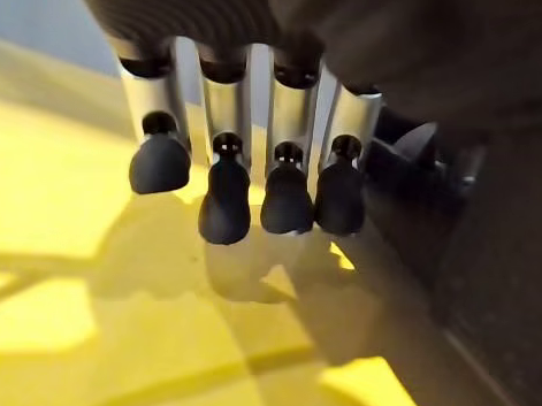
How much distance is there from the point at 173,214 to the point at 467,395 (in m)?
0.123

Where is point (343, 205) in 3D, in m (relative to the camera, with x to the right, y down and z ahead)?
(0.023, 0.001, 0.115)

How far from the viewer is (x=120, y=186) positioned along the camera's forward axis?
16.1 cm

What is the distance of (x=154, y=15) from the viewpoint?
73 millimetres

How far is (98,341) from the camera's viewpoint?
0.310 feet

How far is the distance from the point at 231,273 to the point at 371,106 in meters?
0.073

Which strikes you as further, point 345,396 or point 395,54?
point 345,396

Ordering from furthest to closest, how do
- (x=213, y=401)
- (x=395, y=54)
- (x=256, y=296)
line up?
(x=256, y=296), (x=213, y=401), (x=395, y=54)

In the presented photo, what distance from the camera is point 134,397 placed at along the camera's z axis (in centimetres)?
8.3

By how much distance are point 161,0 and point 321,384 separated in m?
0.097

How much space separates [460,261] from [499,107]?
3.8 cm

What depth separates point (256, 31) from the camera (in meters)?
0.077

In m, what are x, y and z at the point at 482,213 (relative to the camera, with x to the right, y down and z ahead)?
(0.048, 0.002, 0.081)

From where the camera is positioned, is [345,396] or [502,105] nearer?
[502,105]

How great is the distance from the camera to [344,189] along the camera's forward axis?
0.117 m

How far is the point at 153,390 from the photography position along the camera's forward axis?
0.086 meters

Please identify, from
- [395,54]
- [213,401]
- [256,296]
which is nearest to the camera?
[395,54]

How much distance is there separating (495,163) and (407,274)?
0.276ft

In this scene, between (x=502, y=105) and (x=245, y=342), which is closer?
(x=502, y=105)

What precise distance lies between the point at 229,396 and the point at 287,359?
20mm

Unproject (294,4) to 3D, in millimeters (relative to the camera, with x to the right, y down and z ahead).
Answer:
(4, -31, 59)

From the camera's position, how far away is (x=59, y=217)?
5.28 inches

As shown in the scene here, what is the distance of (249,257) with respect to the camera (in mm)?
140
